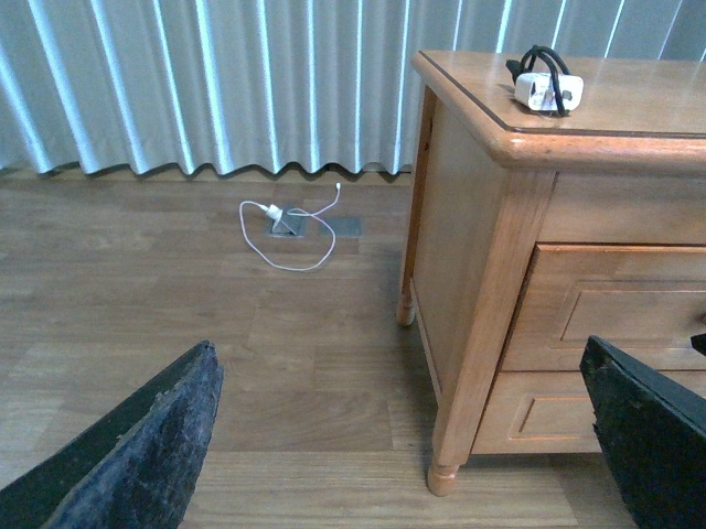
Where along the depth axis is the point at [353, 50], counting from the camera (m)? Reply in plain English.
It's 1.332 meters away.

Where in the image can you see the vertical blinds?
[200, 78]

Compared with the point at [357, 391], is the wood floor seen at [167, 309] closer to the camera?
no

